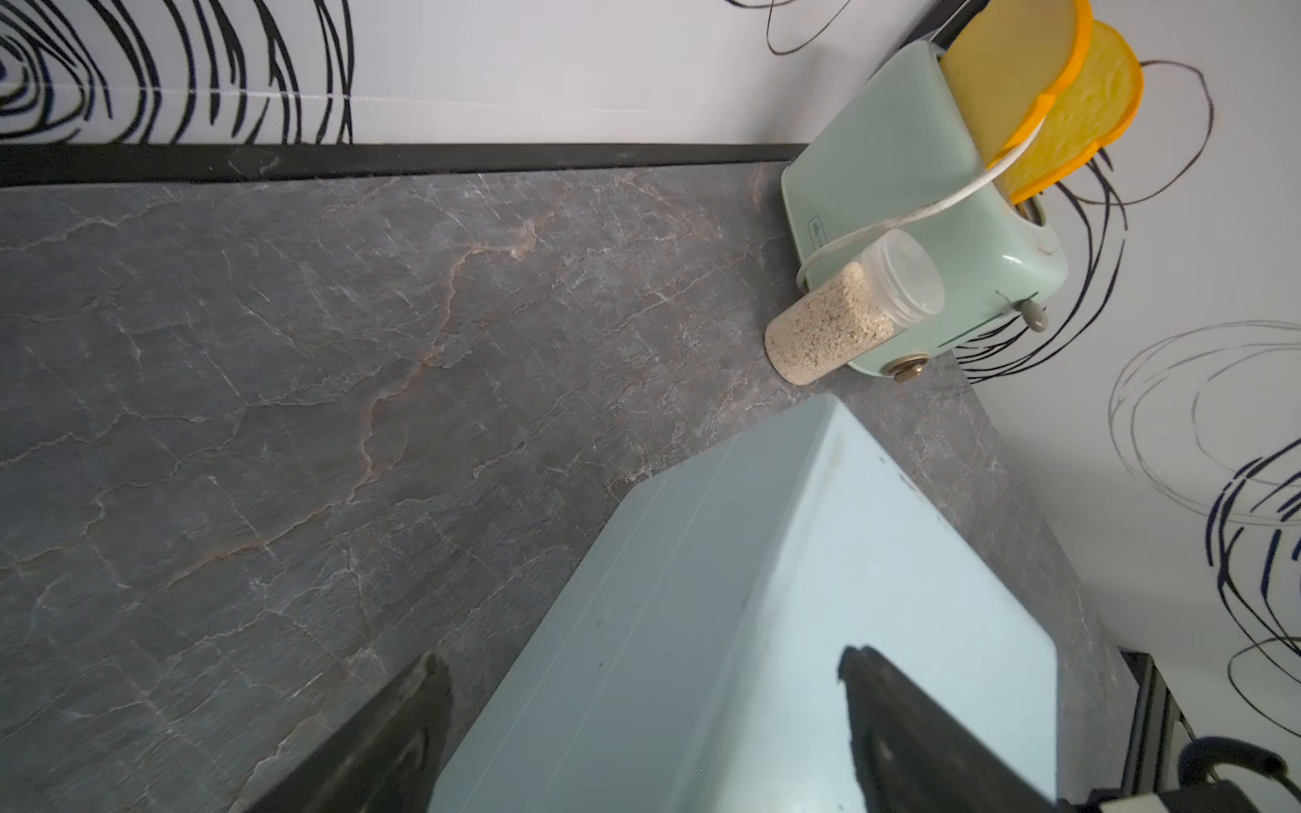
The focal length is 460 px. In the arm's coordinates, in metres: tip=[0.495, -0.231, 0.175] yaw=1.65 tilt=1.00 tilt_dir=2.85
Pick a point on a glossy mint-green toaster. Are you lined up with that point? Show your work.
Glossy mint-green toaster: pixel (892, 156)
Where the gripper would land, going straight down: (485, 649)
Gap right in the picture ≈ 0.246 m
Gap up in the picture ≈ 0.335 m
Picture right, in the arm's axes = (cos(yaw), sin(yaw)) = (cos(1.65), sin(1.65)) = (-0.079, 0.997)
Picture up, in the arm's axes = (-sin(yaw), cos(yaw)) = (-0.997, -0.079)
Move = gap right · picture right + gap up · picture up = 0.246 · (-0.079, 0.997) + 0.335 · (-0.997, -0.079) = (-0.353, 0.219) m
Goal = tip + move = (0.495, -0.231) + (-0.353, 0.219) = (0.142, -0.012) m
Length of the move = √((-0.353)² + 0.219²) = 0.415 m
Lined up (within 0.02 m)? 0.415 ≥ 0.02, so no
